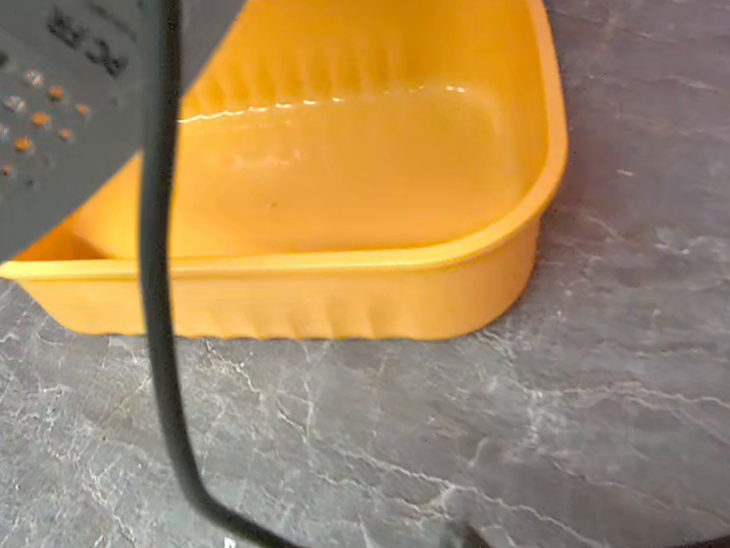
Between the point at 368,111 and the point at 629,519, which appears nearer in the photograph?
the point at 629,519

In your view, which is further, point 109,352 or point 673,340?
point 109,352

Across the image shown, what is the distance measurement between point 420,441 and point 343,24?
7.35 inches

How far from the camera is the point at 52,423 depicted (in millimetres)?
280

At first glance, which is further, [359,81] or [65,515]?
[359,81]

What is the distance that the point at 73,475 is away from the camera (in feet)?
0.871

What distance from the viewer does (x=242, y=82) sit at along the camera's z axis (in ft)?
1.178

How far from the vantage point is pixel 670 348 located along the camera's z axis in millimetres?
267

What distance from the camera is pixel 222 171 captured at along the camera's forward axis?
0.347m

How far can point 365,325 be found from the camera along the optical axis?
0.263 m

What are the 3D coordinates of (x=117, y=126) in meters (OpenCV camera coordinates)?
(-0.039, -0.022, 0.100)

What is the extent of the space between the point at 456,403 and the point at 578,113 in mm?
148

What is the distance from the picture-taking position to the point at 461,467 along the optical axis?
0.251 meters

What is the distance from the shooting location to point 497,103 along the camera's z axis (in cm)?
33.3

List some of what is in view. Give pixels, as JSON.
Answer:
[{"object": "cord", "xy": [157, 181]}]

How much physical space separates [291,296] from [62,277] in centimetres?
8.8

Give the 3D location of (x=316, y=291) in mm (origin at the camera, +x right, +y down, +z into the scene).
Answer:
(-19, 5, 241)

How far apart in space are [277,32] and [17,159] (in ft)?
0.868
